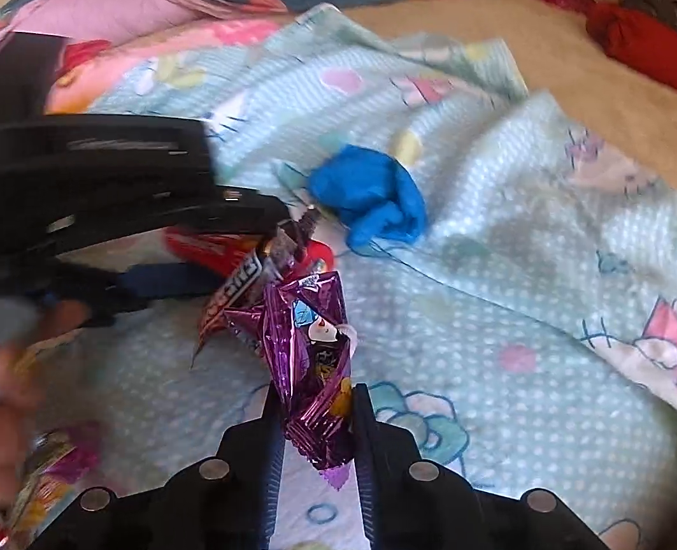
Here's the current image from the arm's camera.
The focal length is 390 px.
Prompt: Find the light blue blanket and give the pixel.
Response: column 544, row 327

Prompt: Locate a purple wrapper with one point.
Response: column 312, row 365

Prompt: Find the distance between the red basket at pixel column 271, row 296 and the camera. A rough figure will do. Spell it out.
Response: not found

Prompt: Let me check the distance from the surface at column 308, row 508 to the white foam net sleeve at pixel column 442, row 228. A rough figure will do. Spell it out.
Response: not in view

Prompt: Camera-to-surface at column 644, row 340 range? A rough figure will do. Spell it out.
Response: thirteen centimetres

